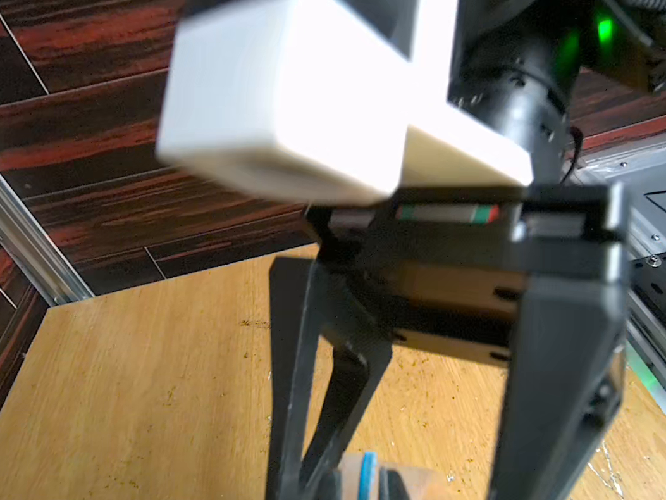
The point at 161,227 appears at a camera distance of 0.611 m.
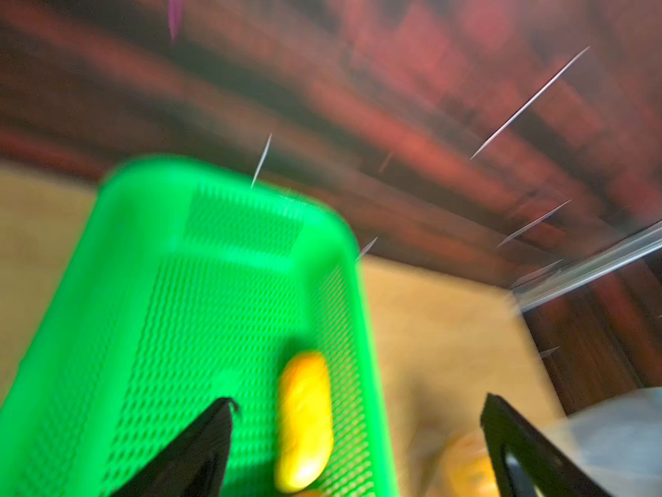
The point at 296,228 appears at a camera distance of 0.348 m.
